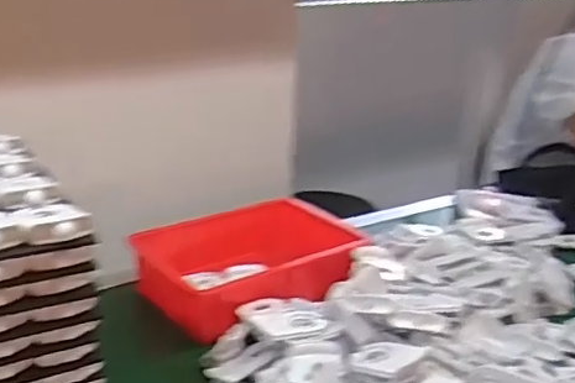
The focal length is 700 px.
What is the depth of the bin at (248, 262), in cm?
98.9
